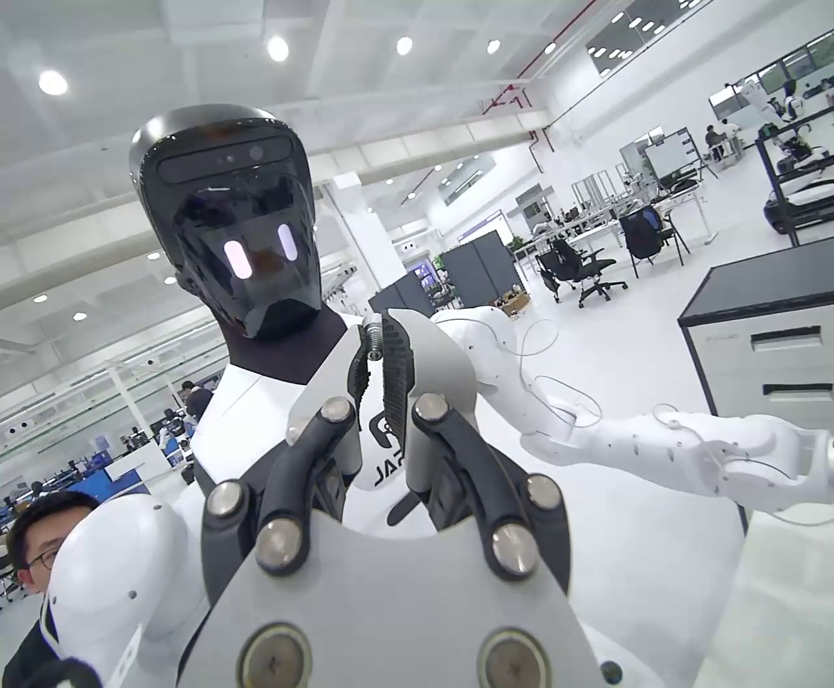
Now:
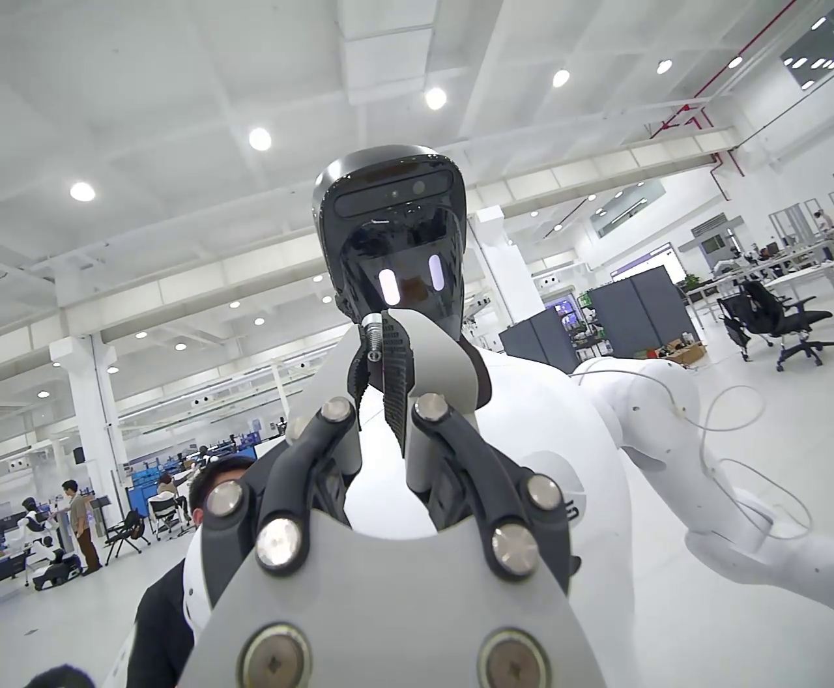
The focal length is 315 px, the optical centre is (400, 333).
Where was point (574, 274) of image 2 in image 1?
[428, 240]
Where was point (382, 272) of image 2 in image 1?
[227, 244]
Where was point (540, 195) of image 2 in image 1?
[393, 163]
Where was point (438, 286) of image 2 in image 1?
[291, 257]
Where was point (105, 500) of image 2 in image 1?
out of view
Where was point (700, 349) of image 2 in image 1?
[525, 297]
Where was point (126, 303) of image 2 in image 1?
out of view
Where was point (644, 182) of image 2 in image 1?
[478, 155]
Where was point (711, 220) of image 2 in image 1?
[530, 190]
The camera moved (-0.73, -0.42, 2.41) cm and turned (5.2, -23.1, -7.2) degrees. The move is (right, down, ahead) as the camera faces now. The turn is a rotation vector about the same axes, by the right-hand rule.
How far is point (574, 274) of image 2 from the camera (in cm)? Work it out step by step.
Same point in image 1: (428, 240)
Lens distortion: small
With the camera's turn undone = (428, 240) rotated by (-5.2, 23.1, 7.2) degrees = (578, 274)
Shift in x = 578 − 574 = 4 px, too small to triangulate
Estimated depth ≈ 581.1 cm
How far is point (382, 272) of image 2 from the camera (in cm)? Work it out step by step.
Same point in image 1: (227, 244)
Lens distortion: small
With the camera's turn undone = (227, 244) rotated by (-5.2, 23.1, 7.2) degrees = (379, 272)
Shift in x = 379 − 382 = -3 px, too small to triangulate
Estimated depth ≈ 30.9 cm
